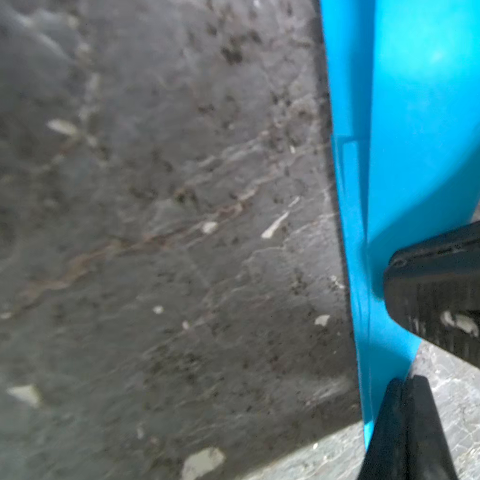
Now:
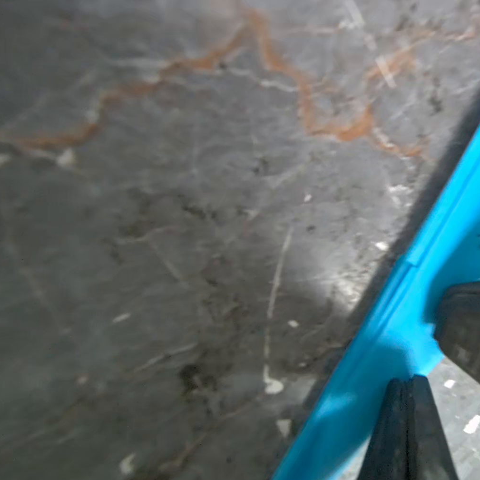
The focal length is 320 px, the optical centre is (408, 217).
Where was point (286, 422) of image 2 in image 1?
[26, 389]
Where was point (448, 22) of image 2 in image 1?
out of view
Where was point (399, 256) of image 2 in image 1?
moved
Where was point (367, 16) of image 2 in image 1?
out of view
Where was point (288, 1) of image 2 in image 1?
out of view
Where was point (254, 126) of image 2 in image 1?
out of view
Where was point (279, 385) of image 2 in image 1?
out of view
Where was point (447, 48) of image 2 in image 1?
out of view
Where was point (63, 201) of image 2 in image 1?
out of view
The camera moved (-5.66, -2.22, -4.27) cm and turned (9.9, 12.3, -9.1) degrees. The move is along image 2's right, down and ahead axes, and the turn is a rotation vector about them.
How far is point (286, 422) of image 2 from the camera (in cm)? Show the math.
Same point in image 1: (26, 389)
Lens distortion: small, but non-square pixels can throw off triangulation
Depth ≈ 8.1 cm
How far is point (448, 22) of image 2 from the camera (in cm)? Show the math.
Same point in image 1: out of view, so can't triangulate
Depth ≈ 7.9 cm
